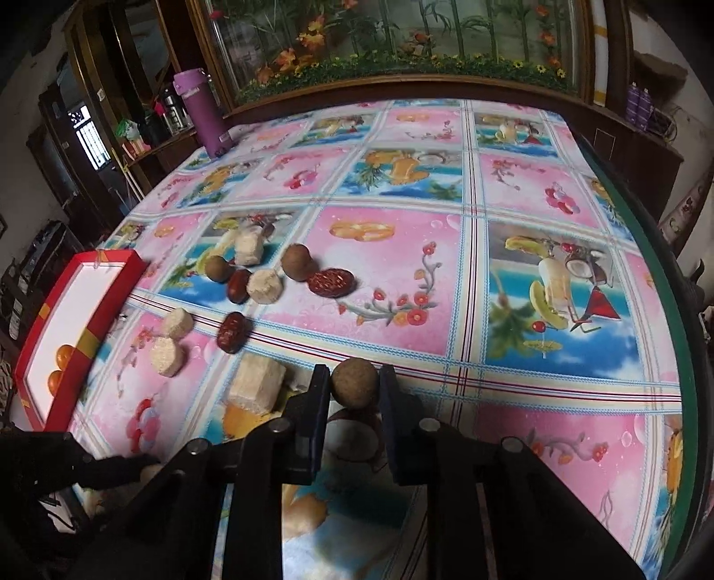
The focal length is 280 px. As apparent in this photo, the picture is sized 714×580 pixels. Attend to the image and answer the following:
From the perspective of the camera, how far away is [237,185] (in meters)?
0.335

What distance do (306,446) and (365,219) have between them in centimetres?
19.2

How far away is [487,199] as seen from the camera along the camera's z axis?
0.219 metres

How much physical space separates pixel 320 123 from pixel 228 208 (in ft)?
0.899

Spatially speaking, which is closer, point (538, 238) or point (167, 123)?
point (538, 238)

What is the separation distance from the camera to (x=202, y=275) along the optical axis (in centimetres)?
22.7

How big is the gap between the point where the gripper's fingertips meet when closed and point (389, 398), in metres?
0.036

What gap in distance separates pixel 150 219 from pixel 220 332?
369 mm

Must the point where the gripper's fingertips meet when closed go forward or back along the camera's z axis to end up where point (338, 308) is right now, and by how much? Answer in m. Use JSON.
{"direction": "forward", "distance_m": 0.046}

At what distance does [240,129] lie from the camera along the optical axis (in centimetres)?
57.7

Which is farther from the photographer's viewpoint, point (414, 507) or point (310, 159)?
point (310, 159)

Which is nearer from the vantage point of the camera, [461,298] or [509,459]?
[509,459]

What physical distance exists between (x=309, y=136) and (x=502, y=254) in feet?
1.267

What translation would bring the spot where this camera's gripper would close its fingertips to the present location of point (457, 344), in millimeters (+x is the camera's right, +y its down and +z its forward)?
(57, -12, 16)

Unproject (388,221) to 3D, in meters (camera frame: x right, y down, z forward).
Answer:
(0.028, -0.067, 0.220)

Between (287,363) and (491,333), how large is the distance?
0.398 ft

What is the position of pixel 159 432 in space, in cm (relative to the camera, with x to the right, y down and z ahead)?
(-13.3, 9.0, 13.8)

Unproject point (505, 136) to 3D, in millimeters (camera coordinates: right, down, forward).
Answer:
(222, -241, 302)

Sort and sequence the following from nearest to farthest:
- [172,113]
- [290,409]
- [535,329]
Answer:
[290,409]
[535,329]
[172,113]

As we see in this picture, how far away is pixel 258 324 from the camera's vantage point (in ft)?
0.590

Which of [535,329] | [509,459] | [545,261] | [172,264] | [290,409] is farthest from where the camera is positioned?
[172,264]

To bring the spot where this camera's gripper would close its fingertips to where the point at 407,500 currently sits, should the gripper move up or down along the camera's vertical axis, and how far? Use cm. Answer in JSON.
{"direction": "down", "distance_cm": 5.5}

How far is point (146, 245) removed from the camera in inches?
12.02

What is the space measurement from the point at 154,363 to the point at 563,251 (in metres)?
0.321

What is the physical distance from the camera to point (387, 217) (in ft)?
0.731

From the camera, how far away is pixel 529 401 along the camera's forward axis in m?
0.115

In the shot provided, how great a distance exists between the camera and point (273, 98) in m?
1.031
